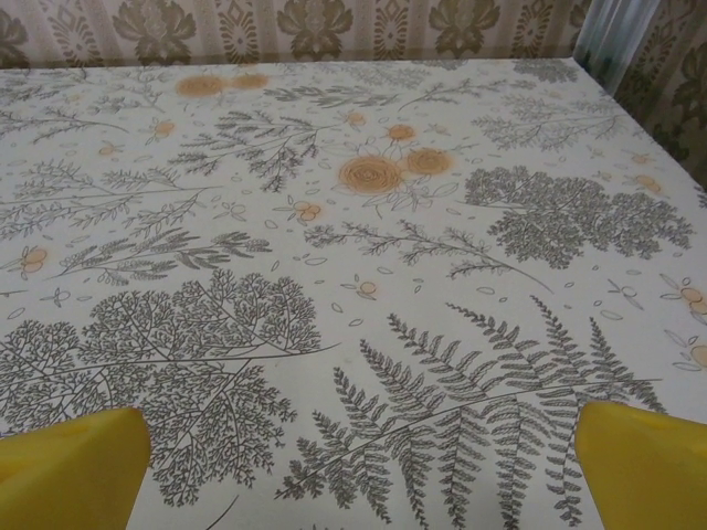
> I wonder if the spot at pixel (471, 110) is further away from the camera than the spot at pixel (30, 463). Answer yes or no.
yes
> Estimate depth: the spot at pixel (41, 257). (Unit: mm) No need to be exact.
approximately 223 mm
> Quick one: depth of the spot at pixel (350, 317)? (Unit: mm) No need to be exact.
approximately 203 mm
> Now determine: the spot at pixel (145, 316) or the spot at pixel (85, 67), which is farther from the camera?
the spot at pixel (85, 67)
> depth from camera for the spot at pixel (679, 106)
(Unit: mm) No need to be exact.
approximately 365 mm
